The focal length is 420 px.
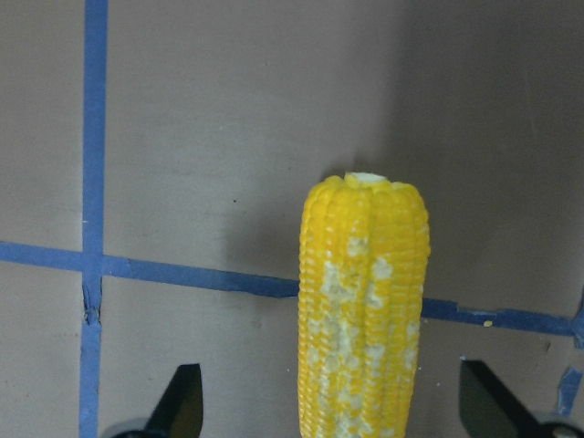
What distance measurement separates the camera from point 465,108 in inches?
7.14

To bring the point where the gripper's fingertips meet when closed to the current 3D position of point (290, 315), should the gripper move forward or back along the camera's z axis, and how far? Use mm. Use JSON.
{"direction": "forward", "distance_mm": 45}

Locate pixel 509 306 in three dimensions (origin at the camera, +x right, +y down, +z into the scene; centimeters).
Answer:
(10.2, 4.2, 20.0)

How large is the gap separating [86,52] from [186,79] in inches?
1.76

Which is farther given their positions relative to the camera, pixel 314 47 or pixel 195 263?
pixel 195 263

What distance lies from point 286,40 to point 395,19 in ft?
0.150

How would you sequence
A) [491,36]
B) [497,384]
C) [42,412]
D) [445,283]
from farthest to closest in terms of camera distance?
[42,412] > [445,283] > [491,36] > [497,384]

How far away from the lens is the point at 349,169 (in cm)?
18.9

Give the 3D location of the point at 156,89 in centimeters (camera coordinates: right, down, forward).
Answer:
(-6.1, -5.6, 18.4)

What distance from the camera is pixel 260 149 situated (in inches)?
7.40

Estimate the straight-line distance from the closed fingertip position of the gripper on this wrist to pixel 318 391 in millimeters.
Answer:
11

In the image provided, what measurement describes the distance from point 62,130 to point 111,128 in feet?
0.074

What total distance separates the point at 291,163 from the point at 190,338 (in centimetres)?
10.0

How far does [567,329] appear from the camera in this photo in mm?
202

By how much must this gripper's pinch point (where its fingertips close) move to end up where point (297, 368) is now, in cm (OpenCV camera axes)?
(-1.1, 1.7, 5.1)

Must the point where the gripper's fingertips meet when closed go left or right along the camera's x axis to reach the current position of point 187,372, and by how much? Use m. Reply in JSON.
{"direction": "left", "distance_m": 0.047}

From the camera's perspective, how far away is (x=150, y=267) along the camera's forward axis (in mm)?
202

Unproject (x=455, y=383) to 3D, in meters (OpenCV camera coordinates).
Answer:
(0.080, 0.083, 0.210)

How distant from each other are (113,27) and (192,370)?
144 mm

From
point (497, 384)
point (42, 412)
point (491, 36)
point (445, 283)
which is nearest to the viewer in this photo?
point (497, 384)

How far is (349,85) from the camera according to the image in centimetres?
18.1

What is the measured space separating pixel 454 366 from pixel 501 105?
12.5 centimetres

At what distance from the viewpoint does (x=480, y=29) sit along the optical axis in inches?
6.86

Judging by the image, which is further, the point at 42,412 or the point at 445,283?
the point at 42,412

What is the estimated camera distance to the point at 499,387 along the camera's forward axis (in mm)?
124

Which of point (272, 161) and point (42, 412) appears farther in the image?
point (42, 412)

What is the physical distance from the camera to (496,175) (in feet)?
0.614
